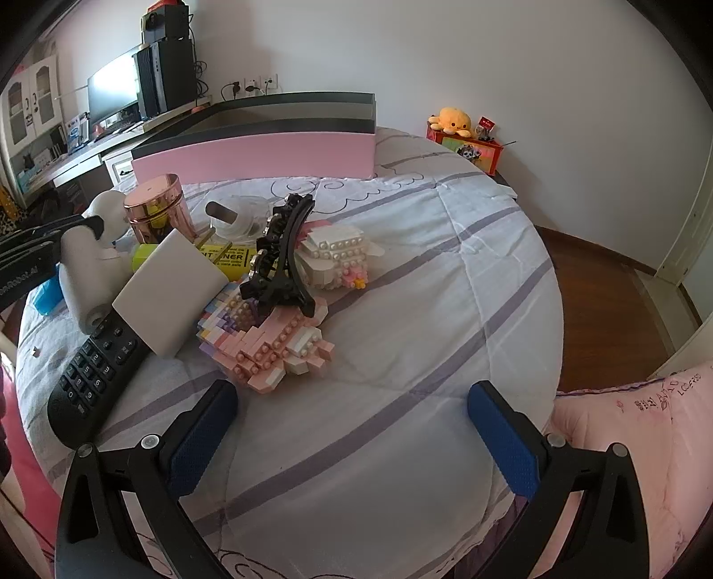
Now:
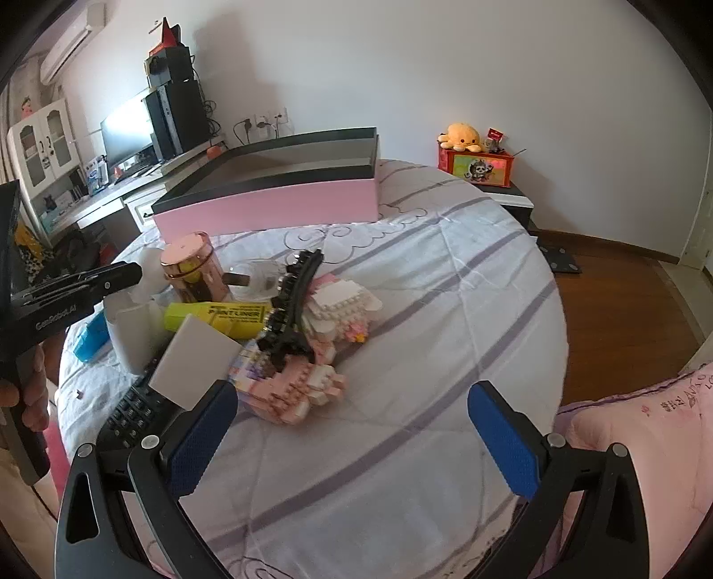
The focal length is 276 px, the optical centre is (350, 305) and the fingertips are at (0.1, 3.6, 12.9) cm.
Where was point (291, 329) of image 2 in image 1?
[283, 274]
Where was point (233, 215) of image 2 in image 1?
[216, 162]
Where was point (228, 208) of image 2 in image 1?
[211, 154]
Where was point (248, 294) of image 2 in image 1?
[232, 232]
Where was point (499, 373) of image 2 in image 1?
[504, 340]
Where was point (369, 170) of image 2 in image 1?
[368, 125]
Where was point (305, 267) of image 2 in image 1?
[295, 210]
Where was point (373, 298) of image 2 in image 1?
[373, 245]
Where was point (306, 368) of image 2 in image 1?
[289, 326]
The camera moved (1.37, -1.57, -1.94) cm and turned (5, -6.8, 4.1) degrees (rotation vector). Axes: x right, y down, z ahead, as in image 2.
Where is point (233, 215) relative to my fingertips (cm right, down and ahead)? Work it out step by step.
Same point in image 1: (216, 162)
Lens distortion: too large to triangulate
Depth by eye ≈ 26.9 cm
Right of the camera ≈ -12.8 cm
Down from the camera ≈ -9.8 cm
From the fingertips = (right, down, depth) − fingertips = (-12.8, -9.8, 26.9) − (0.1, 3.6, 12.9) = (-12.9, -13.4, 14.0) cm
Between the fingers? no
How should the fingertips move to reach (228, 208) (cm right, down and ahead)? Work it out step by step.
Same point in image 1: (211, 154)
Lens distortion: too large to triangulate
Depth by eye ≈ 26.4 cm
Right of the camera ≈ -13.2 cm
Down from the camera ≈ -10.4 cm
From the fingertips = (right, down, depth) − fingertips = (-13.2, -10.4, 26.4) − (0.1, 3.6, 12.9) = (-13.3, -14.0, 13.5) cm
Between the fingers? no
